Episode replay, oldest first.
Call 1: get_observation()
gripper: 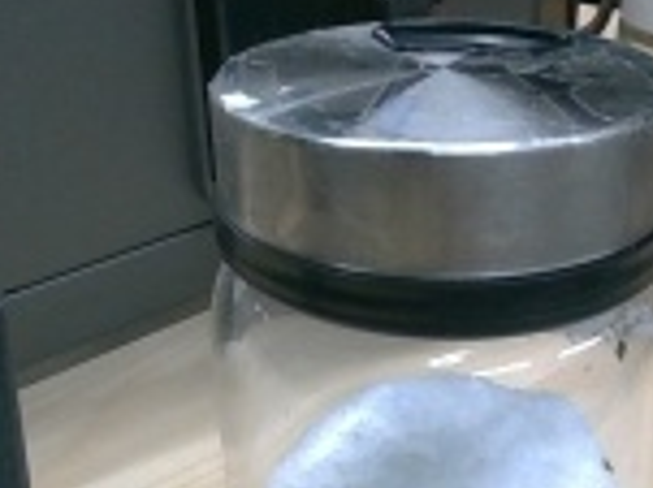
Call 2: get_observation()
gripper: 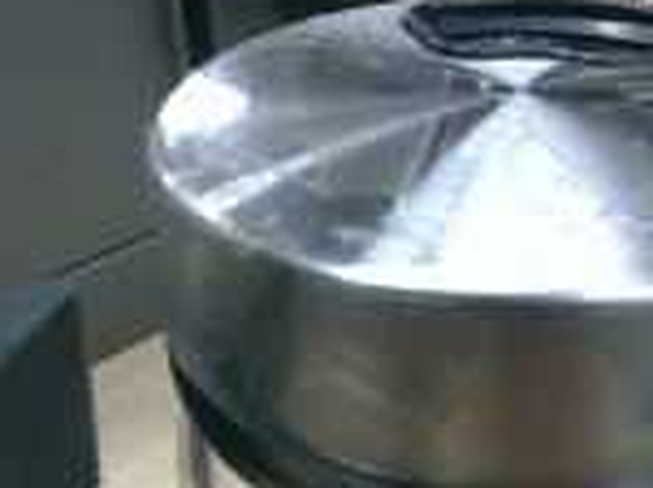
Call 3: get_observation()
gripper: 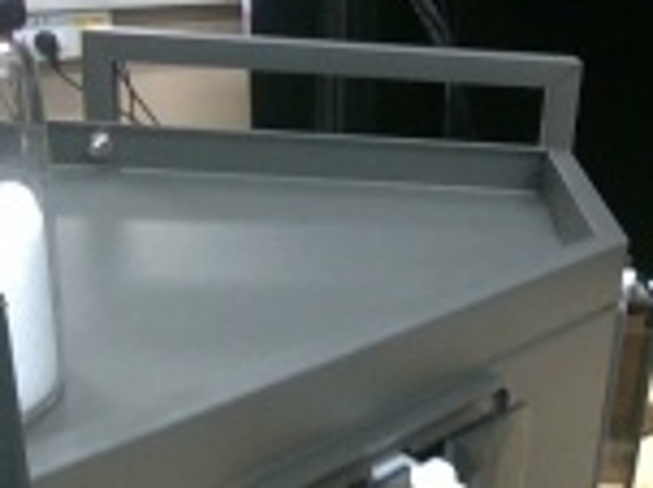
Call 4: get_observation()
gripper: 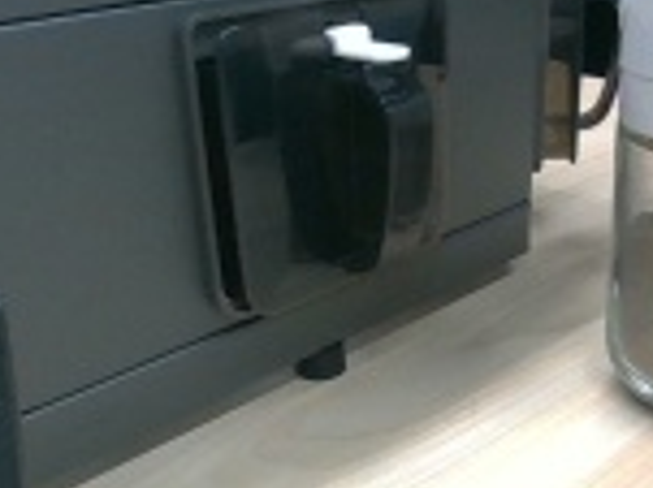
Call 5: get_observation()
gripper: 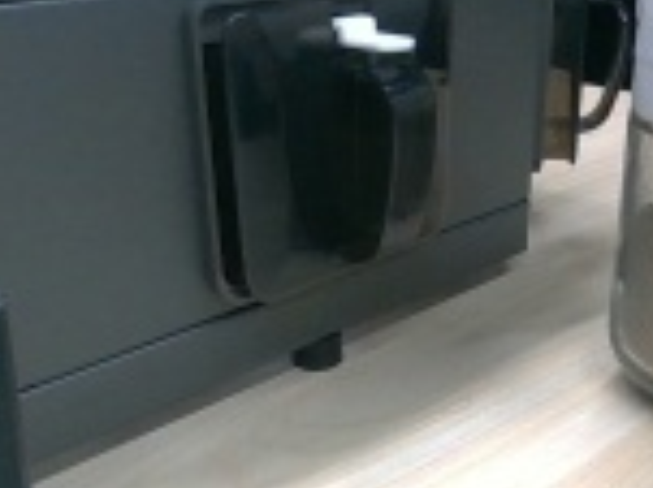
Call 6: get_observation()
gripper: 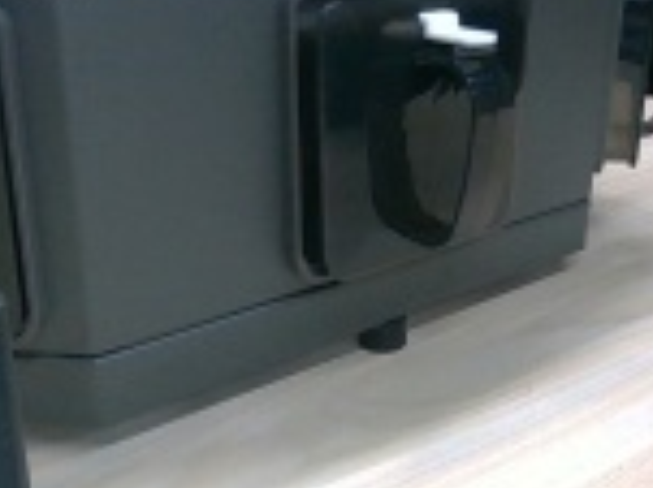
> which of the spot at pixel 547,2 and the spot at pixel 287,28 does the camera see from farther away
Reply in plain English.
The spot at pixel 547,2 is further.
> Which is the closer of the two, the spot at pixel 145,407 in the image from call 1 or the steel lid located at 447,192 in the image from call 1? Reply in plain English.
Pretty sure it's the steel lid located at 447,192 in the image from call 1.
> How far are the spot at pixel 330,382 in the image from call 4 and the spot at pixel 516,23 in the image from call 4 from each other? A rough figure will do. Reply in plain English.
Around 13 centimetres, point to point.
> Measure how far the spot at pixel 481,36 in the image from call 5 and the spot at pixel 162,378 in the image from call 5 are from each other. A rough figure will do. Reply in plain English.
My estimate is 14 centimetres.
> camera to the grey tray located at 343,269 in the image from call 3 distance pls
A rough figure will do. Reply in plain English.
Maybe 29 centimetres.
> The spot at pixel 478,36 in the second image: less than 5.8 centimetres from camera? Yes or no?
No.
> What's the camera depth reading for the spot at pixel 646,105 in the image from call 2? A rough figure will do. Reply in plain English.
The camera is 7 centimetres from the spot at pixel 646,105 in the image from call 2.
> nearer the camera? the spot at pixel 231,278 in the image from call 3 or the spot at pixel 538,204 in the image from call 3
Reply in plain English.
The spot at pixel 231,278 in the image from call 3, by the look of it.
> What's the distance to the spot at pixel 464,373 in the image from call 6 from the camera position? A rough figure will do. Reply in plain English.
It's 29 centimetres away.
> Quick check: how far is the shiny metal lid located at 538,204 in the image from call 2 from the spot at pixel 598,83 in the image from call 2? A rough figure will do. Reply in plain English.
2 centimetres
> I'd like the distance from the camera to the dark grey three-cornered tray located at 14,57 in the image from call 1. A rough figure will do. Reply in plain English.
About 20 centimetres.
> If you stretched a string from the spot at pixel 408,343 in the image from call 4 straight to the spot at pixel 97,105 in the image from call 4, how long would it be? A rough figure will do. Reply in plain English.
They're about 14 centimetres apart.
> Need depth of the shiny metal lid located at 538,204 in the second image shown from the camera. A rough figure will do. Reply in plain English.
Estimated at 6 centimetres.
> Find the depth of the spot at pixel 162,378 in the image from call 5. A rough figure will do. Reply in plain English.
25 centimetres from the camera.
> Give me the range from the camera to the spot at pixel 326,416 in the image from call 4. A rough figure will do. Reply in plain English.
About 27 centimetres from the camera.
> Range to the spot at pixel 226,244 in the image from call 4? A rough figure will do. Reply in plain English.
I'd estimate 24 centimetres.
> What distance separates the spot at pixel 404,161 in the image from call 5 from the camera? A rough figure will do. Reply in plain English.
24 centimetres from the camera.
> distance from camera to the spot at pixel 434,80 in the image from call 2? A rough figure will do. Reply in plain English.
It's about 8 centimetres away.
